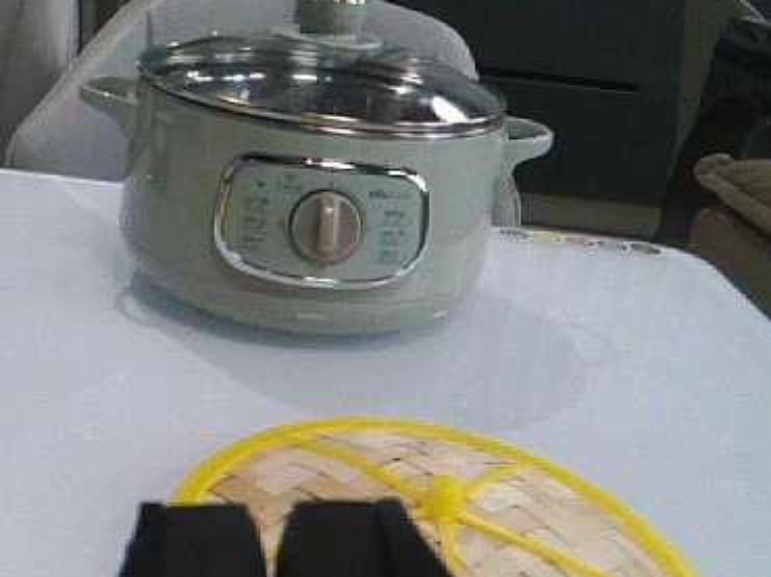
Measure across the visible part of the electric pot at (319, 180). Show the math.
Actual size ≈ 18.5 cm
Edges: (296, 329), (324, 36)
Size in the image = sqrt((324 - 296)^2 + (329 - 36)^2) = 294 px
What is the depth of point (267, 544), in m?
0.382
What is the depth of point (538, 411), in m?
0.583
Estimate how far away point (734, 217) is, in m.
1.600
